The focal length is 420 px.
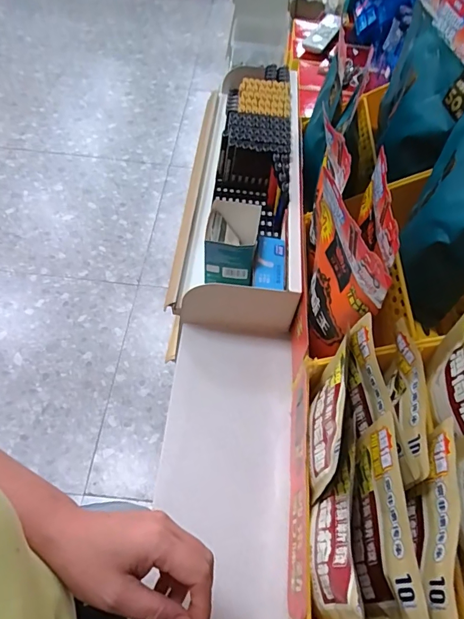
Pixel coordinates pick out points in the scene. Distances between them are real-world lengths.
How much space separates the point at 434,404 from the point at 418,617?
0.190 metres

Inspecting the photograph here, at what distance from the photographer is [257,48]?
132.5cm

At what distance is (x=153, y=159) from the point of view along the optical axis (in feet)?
7.074

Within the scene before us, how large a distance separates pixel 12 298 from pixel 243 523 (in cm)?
142.6

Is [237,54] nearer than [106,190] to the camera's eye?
Yes

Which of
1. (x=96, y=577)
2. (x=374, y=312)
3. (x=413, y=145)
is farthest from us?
(x=413, y=145)

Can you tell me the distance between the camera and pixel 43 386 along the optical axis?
54.13 inches

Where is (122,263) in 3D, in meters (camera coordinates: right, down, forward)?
(-0.455, -0.190, 1.731)

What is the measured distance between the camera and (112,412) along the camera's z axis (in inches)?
52.84

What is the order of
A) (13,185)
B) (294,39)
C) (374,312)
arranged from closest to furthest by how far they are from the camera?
(374,312), (294,39), (13,185)

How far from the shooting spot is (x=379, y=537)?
0.308 meters

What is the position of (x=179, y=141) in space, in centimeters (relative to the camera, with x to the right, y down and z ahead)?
(-29.0, -93.0, 233.4)

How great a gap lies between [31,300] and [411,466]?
1544 mm

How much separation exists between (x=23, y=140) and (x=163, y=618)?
242.7cm

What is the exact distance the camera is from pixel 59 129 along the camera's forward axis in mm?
2286

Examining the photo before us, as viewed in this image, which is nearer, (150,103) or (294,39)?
(294,39)

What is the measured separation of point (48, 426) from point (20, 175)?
1293 millimetres

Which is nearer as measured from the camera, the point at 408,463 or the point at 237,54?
the point at 408,463

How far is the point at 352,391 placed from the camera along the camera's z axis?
397mm

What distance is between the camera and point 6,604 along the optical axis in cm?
19.9

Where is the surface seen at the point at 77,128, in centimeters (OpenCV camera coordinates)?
(-86.9, -101.5, 236.0)

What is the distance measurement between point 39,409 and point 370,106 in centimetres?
124.3

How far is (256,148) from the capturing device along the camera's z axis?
695 mm
